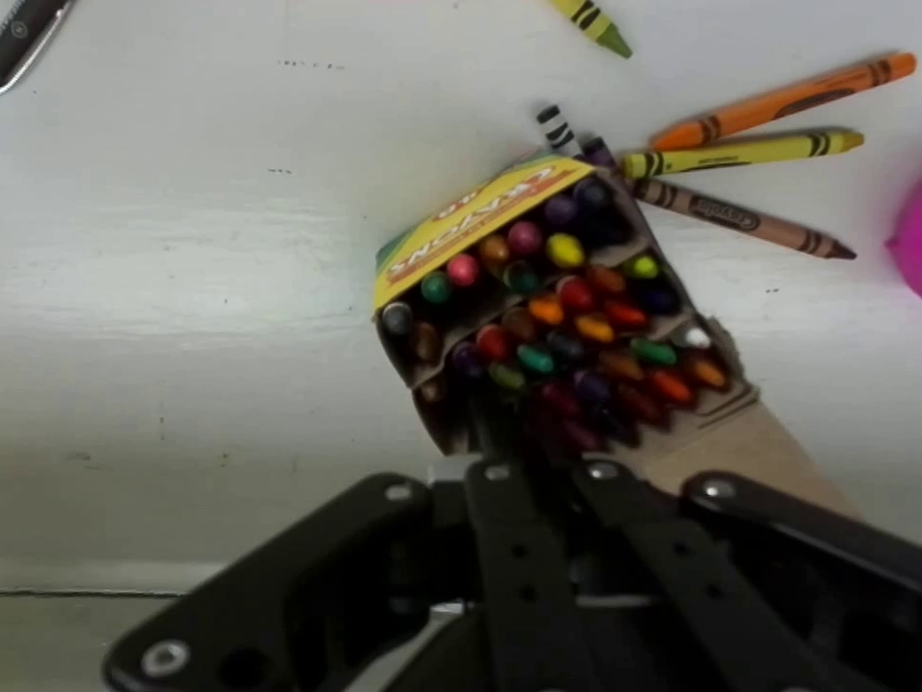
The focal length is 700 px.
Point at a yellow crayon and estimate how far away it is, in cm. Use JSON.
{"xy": [824, 142], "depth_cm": 25.6}
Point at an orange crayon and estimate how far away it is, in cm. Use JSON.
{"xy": [854, 80], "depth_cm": 24.9}
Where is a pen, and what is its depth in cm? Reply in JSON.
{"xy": [0, 54], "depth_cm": 24.6}
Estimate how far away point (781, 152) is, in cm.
25.7
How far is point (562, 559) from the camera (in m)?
0.10
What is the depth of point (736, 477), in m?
0.12
